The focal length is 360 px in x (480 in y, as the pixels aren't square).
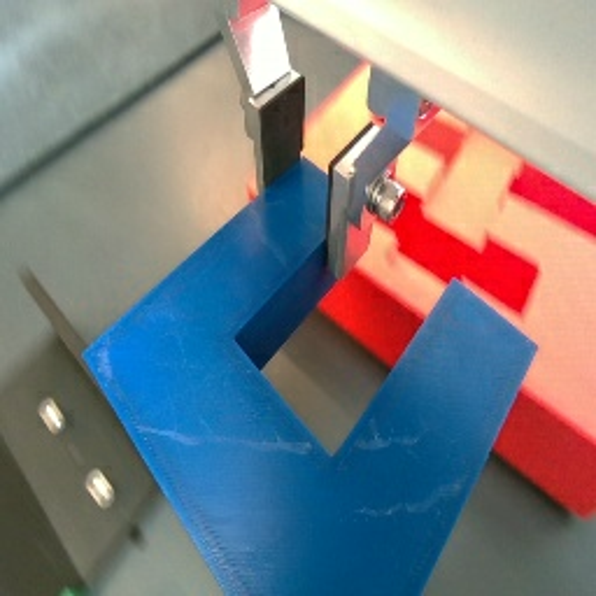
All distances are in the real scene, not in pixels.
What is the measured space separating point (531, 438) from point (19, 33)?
46.4 cm

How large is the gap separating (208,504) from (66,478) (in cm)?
15.7

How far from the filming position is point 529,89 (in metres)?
0.053

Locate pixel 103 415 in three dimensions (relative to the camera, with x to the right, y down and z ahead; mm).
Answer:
(-113, 54, 218)

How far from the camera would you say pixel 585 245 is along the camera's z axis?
20.8 cm

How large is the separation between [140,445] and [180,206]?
0.237 meters

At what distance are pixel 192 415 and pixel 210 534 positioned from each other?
0.024 m

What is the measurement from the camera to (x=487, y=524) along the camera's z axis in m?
0.192

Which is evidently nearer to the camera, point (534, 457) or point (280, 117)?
point (280, 117)

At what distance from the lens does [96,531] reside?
18.8 centimetres

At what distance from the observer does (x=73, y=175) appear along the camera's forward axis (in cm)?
33.2

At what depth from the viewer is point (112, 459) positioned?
205mm

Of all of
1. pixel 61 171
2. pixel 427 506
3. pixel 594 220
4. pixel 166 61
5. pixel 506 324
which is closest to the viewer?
pixel 427 506

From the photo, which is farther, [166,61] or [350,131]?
[166,61]

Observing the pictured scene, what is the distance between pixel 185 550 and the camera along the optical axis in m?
0.189

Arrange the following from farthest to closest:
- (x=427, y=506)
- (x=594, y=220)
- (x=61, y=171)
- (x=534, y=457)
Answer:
1. (x=61, y=171)
2. (x=594, y=220)
3. (x=534, y=457)
4. (x=427, y=506)

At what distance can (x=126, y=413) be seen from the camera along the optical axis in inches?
3.93

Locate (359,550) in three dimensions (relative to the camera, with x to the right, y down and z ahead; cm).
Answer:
(1.6, 4.5, 8.5)

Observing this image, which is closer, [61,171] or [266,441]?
[266,441]

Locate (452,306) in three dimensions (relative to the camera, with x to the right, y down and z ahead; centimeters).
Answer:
(5.2, 0.2, 11.8)

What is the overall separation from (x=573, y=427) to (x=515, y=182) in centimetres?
14.7

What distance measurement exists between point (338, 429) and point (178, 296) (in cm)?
13.3

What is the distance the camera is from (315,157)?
0.824 ft
